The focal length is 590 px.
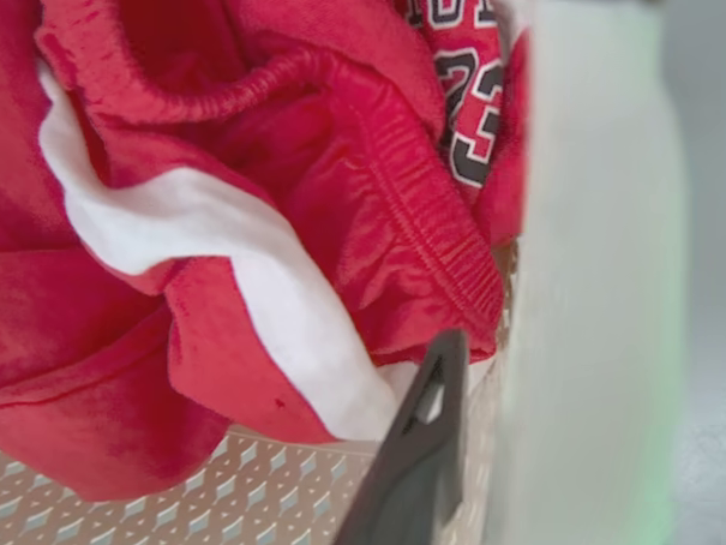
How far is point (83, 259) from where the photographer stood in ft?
0.583

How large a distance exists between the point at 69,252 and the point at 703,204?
0.214 meters

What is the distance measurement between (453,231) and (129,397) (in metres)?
0.107

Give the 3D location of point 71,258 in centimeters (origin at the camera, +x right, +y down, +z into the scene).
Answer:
(-7.6, -0.3, 17.7)

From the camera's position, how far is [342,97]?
0.170 metres

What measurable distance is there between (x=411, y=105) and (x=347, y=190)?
0.029 m

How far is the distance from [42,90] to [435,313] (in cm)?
12.0

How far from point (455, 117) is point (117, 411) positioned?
129mm

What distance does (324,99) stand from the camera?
0.172 meters

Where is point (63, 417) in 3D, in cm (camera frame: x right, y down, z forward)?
(-8.3, 4.1, 18.3)

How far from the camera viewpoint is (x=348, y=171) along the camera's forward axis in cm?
16.9

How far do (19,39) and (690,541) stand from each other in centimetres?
30.9

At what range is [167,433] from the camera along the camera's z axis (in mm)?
194

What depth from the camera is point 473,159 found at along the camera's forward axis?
16.6cm

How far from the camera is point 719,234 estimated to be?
0.708 feet

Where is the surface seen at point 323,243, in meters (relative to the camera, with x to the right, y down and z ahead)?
(-0.010, -0.008, 0.170)

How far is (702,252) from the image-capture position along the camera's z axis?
0.220 meters

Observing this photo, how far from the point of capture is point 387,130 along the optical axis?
0.542 ft
